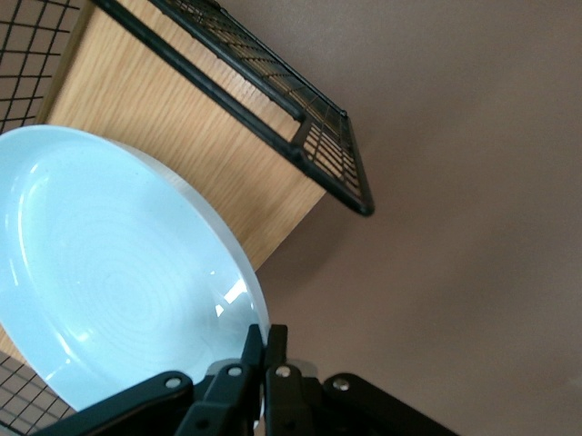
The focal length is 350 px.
<question>What depth does the camera see the wooden floor located at [182, 146] at?</question>
<answer>Relative to the camera, the wooden floor located at [182, 146] sits at a depth of 7.6 inches.</answer>
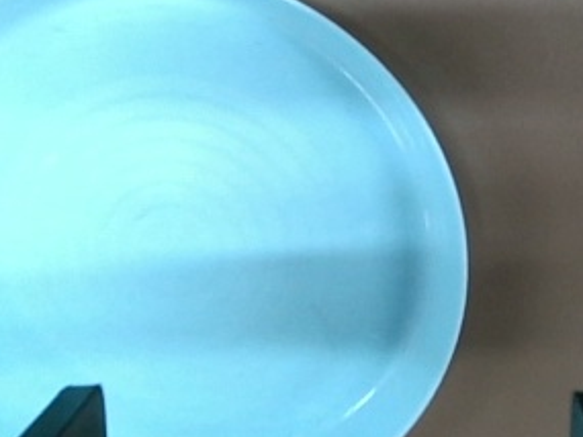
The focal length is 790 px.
<question>What depth does the camera see pixel [9, 178] at?</question>
<answer>Relative to the camera, pixel [9, 178] sits at a depth of 10.2 inches.</answer>
